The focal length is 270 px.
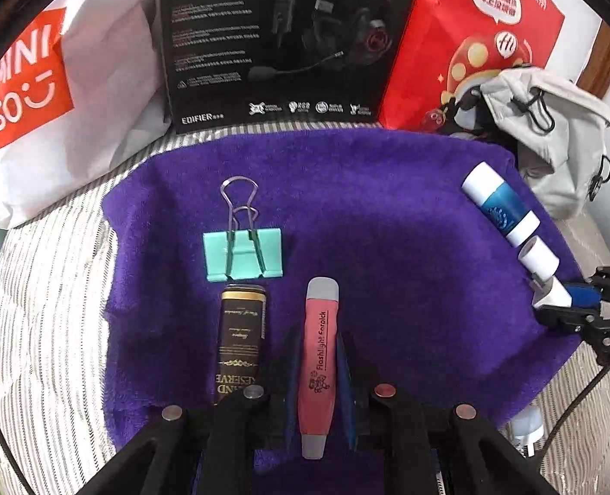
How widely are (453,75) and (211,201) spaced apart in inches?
10.05

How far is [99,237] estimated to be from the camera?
0.157 meters

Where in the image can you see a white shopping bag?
(40, 103)

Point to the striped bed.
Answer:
(49, 318)

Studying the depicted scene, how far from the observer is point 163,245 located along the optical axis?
0.130m

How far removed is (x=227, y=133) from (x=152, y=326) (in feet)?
0.644

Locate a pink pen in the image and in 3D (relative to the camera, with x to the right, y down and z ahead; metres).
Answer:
[319,362], at (0.006, 0.051, 0.110)

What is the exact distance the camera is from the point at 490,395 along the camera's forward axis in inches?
4.49

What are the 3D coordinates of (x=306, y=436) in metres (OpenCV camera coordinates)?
(0.000, 0.080, 0.092)

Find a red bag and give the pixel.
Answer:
(473,51)

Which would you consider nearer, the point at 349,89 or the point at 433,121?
the point at 349,89

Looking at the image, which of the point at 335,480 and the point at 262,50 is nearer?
the point at 335,480

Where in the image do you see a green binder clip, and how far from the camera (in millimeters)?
(244, 254), 138 millimeters

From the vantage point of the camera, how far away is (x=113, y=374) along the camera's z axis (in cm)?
6.7

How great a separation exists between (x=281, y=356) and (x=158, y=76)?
239 mm

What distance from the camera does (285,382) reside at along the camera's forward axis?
0.271ft

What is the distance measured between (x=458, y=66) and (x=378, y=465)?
12.87 inches

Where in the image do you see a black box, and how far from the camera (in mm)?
(278,46), 177 mm

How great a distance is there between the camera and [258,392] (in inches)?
2.99

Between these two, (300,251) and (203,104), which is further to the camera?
(203,104)

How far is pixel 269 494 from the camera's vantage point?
0.267 feet

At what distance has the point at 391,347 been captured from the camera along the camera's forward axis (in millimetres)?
130

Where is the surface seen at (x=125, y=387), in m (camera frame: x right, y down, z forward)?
(-0.066, 0.048, 0.069)
